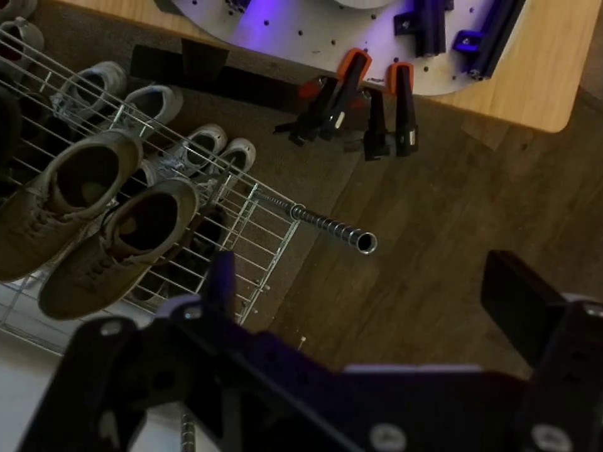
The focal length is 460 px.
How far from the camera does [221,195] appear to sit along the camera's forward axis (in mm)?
1304

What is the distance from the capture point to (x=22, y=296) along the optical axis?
805mm

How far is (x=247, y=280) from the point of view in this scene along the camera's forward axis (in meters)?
1.543

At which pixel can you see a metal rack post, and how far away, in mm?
(333, 227), 595 mm

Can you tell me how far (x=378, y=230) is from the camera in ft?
5.357

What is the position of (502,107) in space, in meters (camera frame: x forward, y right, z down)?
(0.624, 0.264, -0.157)

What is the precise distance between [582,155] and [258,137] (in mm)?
1227

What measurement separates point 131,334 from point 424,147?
5.291 feet

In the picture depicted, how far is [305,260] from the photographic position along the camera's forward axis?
158.2 cm

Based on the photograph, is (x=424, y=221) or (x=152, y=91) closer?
(x=152, y=91)

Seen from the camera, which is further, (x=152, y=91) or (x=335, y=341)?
(x=335, y=341)

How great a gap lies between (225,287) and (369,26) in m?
0.498

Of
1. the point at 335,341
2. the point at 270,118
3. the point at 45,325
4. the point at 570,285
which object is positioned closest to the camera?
the point at 45,325

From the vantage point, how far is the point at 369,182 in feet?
5.204

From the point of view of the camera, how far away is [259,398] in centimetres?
8.6

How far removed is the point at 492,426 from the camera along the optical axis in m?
0.084

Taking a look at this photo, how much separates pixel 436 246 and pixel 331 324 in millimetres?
476

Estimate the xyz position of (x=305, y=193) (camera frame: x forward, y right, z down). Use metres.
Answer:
(1.495, 0.012, -0.105)
